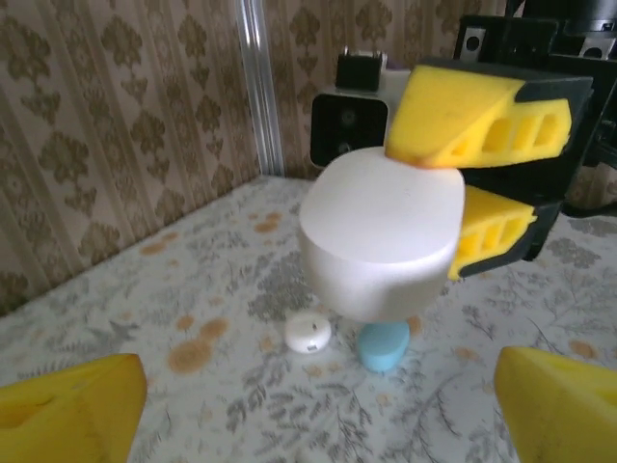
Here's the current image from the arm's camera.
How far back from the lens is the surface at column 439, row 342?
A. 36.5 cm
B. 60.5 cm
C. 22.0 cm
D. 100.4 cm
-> A
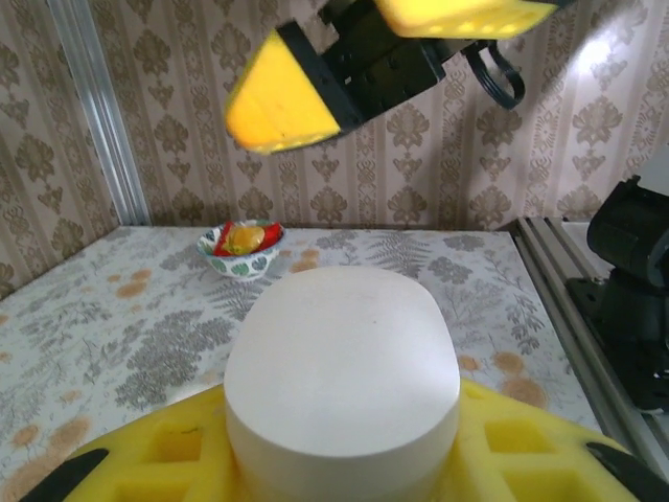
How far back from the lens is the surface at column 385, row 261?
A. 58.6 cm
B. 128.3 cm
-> A
